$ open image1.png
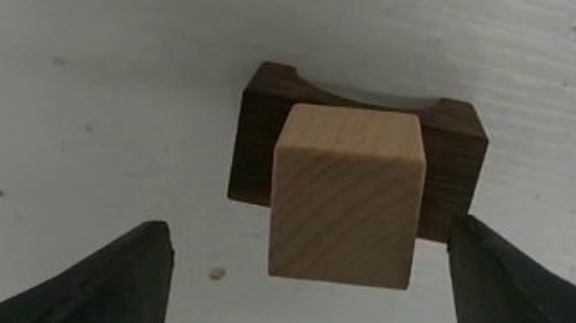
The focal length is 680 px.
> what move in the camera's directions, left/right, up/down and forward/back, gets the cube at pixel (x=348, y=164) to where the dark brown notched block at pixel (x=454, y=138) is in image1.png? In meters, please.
0.026 metres to the right / 0.005 metres up / 0.029 metres forward
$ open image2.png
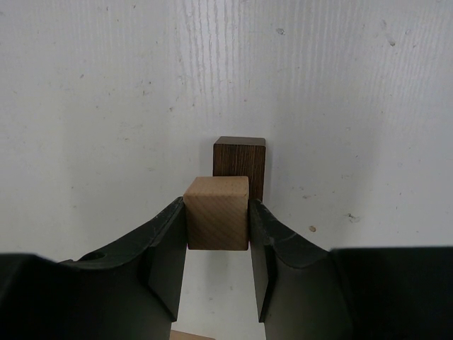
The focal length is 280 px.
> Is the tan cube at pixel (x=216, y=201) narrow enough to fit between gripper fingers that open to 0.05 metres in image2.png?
yes
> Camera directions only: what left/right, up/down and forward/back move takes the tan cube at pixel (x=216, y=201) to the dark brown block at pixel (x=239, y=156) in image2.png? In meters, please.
0.012 metres to the right / 0.023 metres up / 0.027 metres forward
